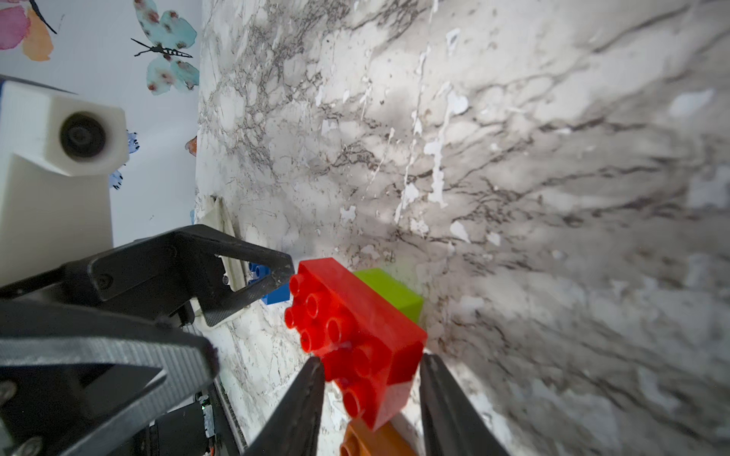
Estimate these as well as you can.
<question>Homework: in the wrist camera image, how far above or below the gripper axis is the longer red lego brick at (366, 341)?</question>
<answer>up by 20 mm</answer>
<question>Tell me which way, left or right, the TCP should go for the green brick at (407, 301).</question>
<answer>right</answer>
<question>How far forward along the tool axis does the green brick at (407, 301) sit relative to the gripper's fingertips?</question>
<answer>approximately 23 mm</answer>
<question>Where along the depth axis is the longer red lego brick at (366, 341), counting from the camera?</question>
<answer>approximately 83 mm</answer>
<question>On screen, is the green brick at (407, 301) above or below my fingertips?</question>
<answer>above</answer>
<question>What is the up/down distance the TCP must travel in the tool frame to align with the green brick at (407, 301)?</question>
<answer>up by 12 mm</answer>
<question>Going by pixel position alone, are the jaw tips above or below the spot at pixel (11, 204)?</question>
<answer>below</answer>
